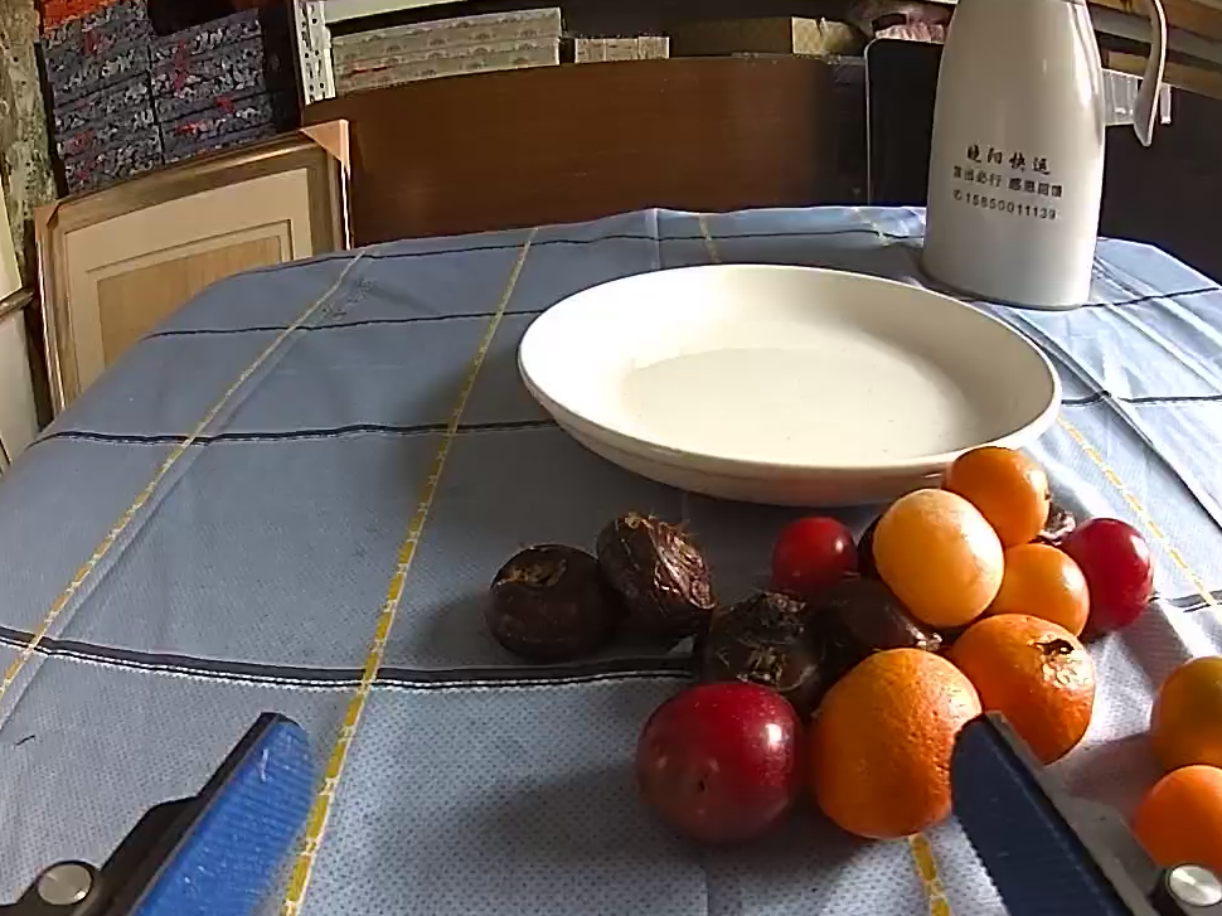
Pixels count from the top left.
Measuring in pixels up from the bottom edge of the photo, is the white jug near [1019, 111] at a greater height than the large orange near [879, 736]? yes
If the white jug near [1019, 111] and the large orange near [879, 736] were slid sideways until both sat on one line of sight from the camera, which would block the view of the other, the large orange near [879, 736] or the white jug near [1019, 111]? the large orange
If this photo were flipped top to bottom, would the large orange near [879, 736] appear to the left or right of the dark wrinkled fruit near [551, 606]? right
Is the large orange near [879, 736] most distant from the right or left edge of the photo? left
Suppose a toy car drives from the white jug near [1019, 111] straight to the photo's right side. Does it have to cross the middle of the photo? no
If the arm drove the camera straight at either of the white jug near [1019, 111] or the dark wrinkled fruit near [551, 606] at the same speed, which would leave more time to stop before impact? the white jug
